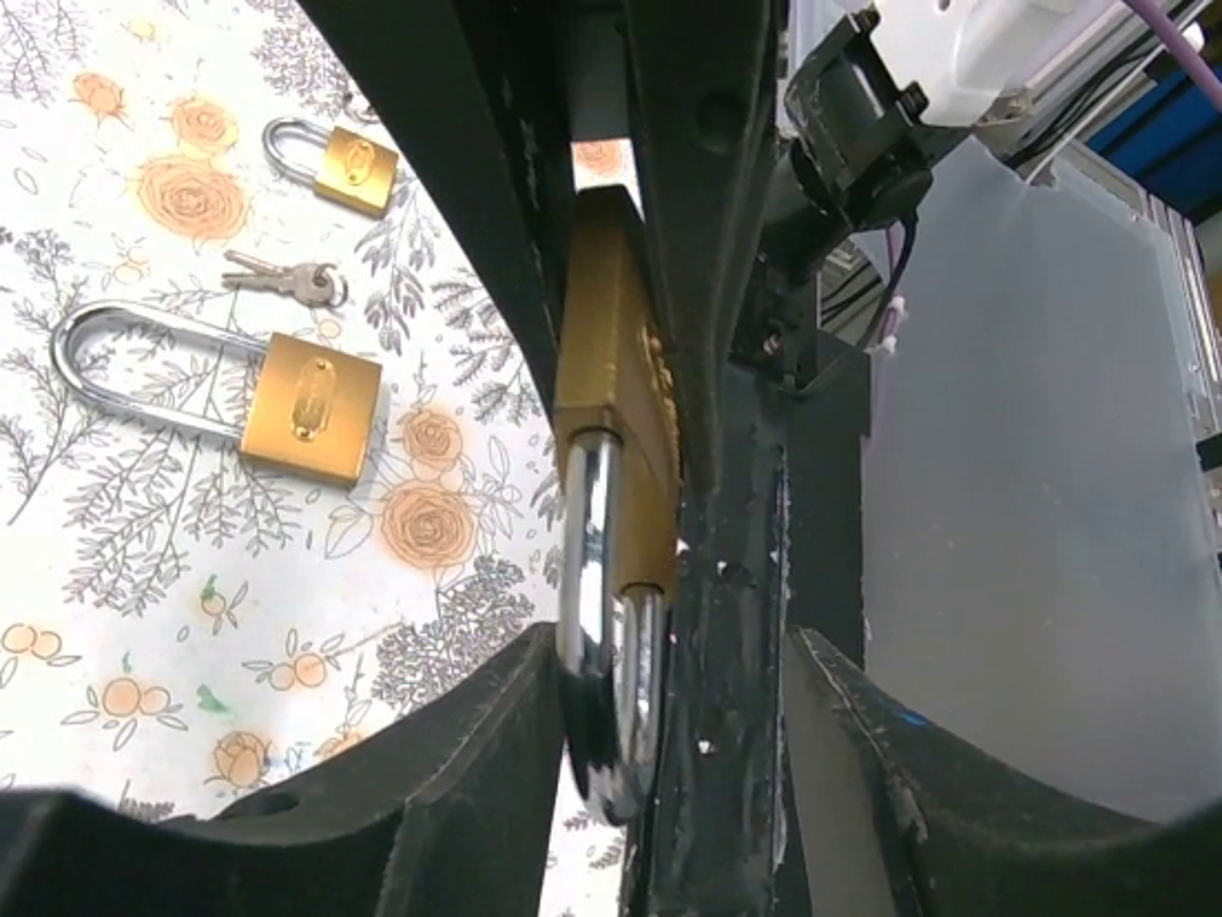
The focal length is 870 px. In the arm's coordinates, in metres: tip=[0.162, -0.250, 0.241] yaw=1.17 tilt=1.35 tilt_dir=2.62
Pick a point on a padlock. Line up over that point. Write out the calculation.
Padlock: pixel (308, 426)
Going straight down, the gripper lands at: (385, 807)
Gap right in the picture ≈ -0.056 m
Gap up in the picture ≈ 0.139 m
Picture right, in the arm's axes = (cos(yaw), sin(yaw)) = (cos(1.17), sin(1.17)) = (0.390, 0.921)
Picture up, in the arm's axes = (-sin(yaw), cos(yaw)) = (-0.921, 0.390)
Move = gap right × picture right + gap up × picture up = -0.056 × (0.390, 0.921) + 0.139 × (-0.921, 0.390) = (-0.150, 0.003) m
Goal = tip + move = (0.162, -0.250) + (-0.150, 0.003) = (0.012, -0.247) m
Distance to move = √((-0.150)² + 0.003²) = 0.150 m
Lined up to begin with (within 0.02 m)? 0.150 ≥ 0.02, so no
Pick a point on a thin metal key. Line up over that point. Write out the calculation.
Thin metal key: pixel (313, 282)
Going straight down, the gripper lands at: (385, 807)
Gap right in the picture ≈ -0.068 m
Gap up in the picture ≈ 0.216 m
Picture right, in the arm's axes = (cos(yaw), sin(yaw)) = (cos(1.17), sin(1.17)) = (0.390, 0.921)
Picture up, in the arm's axes = (-sin(yaw), cos(yaw)) = (-0.921, 0.390)
Move = gap right × picture right + gap up × picture up = -0.068 × (0.390, 0.921) + 0.216 × (-0.921, 0.390) = (-0.225, 0.022) m
Goal = tip + move = (0.162, -0.250) + (-0.225, 0.022) = (-0.063, -0.228) m
Distance to move = √((-0.225)² + 0.022²) = 0.226 m
Lined up to begin with (within 0.02 m)? 0.226 ≥ 0.02, so no
